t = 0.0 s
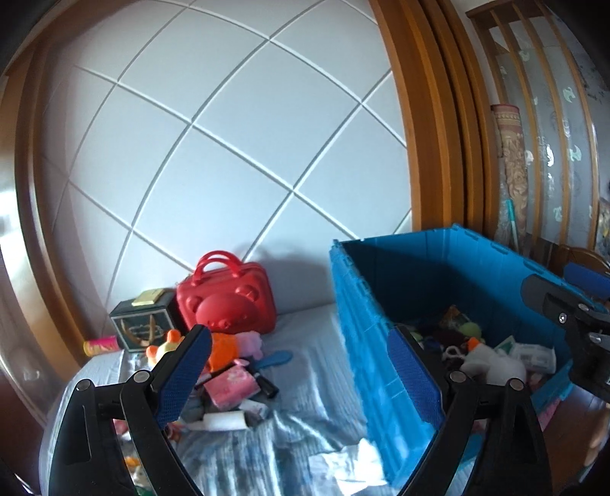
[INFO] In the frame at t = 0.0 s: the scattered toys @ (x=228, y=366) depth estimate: 55.2 centimeters
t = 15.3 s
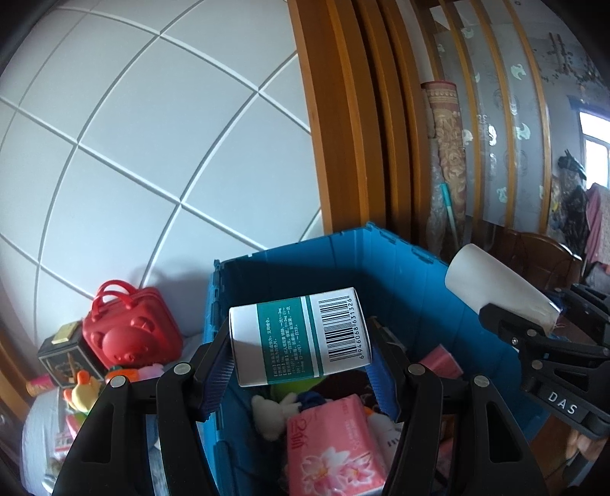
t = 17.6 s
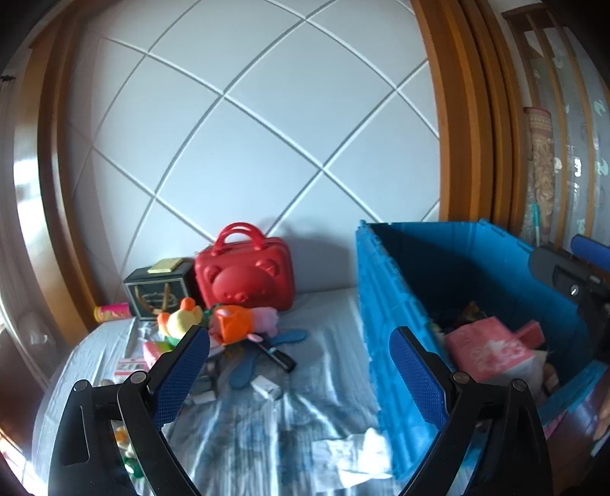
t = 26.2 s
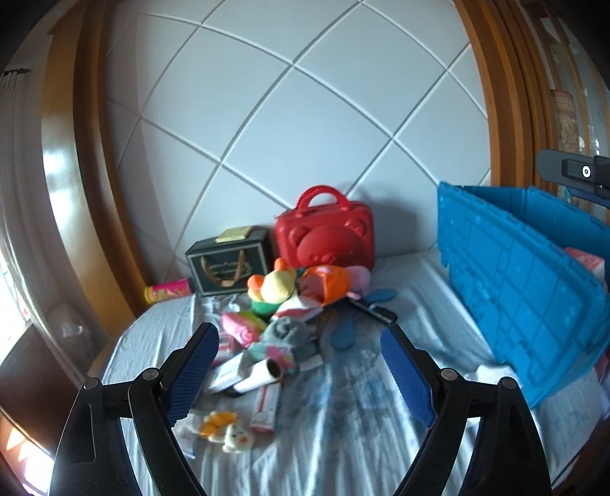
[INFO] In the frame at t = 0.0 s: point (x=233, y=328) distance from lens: 67.2 centimeters
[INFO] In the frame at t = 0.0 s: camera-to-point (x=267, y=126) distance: 66.9 centimeters
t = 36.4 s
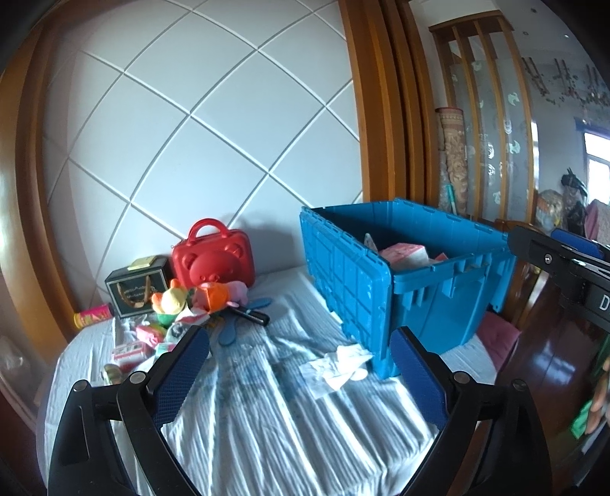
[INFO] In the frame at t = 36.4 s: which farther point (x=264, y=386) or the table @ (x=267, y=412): point (x=264, y=386)
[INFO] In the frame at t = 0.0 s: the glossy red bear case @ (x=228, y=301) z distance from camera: 64.9 centimeters
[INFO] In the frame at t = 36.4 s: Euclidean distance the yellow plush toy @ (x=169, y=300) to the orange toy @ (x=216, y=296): 14.3 centimeters
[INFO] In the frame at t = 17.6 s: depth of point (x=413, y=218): 80.9 centimeters
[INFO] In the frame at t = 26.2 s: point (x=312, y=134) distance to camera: 68.5 centimeters
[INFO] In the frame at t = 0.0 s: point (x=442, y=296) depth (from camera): 66.2 centimeters
